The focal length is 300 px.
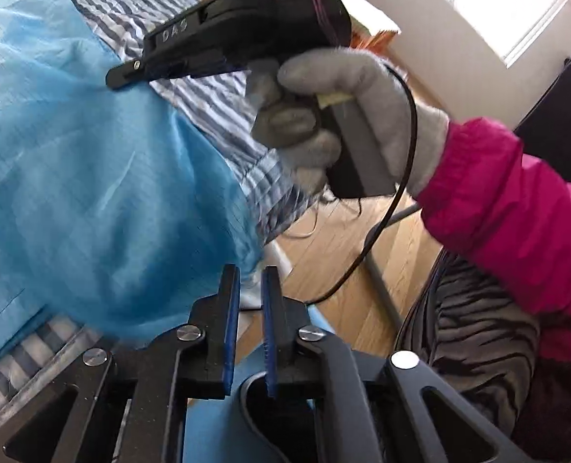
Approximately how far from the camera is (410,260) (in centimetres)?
101.8

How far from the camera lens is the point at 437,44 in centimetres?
227.3

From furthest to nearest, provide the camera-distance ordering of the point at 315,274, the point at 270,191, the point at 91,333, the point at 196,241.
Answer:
1. the point at 315,274
2. the point at 270,191
3. the point at 196,241
4. the point at 91,333

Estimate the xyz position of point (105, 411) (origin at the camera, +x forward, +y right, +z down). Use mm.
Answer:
(52, -40, 44)

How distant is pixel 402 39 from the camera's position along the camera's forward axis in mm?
2415

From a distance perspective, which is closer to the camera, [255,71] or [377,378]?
[377,378]

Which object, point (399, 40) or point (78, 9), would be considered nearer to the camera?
point (78, 9)

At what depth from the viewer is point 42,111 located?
163 mm

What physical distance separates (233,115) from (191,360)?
279mm

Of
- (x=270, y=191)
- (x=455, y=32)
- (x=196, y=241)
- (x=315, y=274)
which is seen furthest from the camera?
(x=455, y=32)

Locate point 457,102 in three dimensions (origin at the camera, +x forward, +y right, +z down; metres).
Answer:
(2.546, 1.817, -1.254)

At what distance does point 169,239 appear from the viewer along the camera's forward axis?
0.198 metres

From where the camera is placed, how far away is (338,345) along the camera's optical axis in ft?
0.258

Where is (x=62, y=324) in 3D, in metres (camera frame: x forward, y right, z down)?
(0.140, -0.131, 0.061)

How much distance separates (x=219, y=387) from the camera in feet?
0.222

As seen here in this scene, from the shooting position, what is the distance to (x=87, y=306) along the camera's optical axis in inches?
6.15

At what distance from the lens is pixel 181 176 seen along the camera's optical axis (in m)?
0.216

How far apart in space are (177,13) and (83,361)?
474 millimetres

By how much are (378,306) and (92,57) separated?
0.881m

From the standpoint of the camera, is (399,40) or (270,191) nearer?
(270,191)

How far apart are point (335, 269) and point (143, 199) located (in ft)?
2.219

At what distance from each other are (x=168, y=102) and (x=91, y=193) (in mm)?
127

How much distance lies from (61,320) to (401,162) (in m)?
0.238
